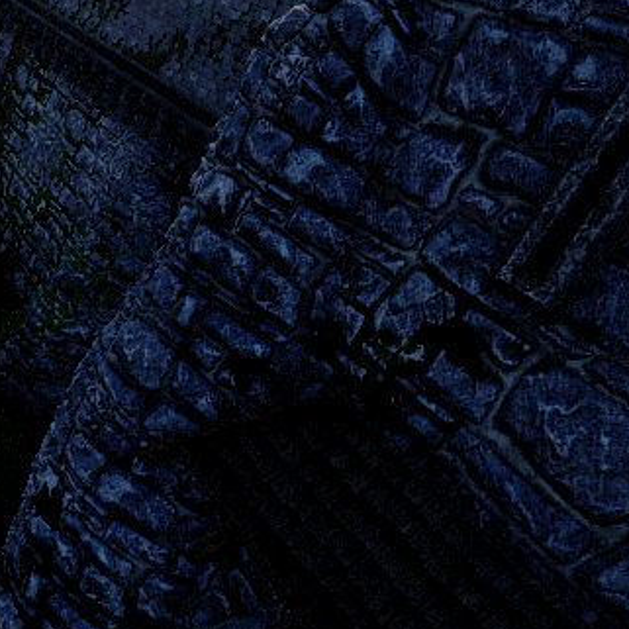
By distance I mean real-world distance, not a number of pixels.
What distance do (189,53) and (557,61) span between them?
1024 centimetres

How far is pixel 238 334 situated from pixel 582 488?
3.65 m

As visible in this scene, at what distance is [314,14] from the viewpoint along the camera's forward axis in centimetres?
695

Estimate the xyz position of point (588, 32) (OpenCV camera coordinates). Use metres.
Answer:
(2.06, -2.08, 5.42)

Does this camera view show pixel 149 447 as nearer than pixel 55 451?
Yes

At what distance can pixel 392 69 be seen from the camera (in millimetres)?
6534

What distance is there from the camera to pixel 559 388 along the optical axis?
16.0ft

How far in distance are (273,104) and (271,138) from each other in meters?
0.34

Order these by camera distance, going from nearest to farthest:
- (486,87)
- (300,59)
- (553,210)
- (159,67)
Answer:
1. (553,210)
2. (486,87)
3. (300,59)
4. (159,67)

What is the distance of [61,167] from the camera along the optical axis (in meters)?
18.5

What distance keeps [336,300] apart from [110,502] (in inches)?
139

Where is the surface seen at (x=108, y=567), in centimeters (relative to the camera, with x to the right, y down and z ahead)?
(-248, 303, 696)

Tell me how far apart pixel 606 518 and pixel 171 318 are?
4758 millimetres

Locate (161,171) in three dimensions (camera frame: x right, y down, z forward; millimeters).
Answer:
(-3573, -3152, 14914)

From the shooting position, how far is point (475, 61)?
6.05m

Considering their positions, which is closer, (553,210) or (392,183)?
(553,210)

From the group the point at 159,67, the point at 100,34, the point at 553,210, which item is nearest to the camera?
the point at 553,210

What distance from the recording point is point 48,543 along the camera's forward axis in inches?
288

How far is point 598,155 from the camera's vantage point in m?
5.01

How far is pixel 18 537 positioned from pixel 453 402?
6130mm

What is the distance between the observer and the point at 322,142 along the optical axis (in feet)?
21.7

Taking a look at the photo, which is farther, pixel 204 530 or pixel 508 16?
pixel 204 530

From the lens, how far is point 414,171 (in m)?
6.22
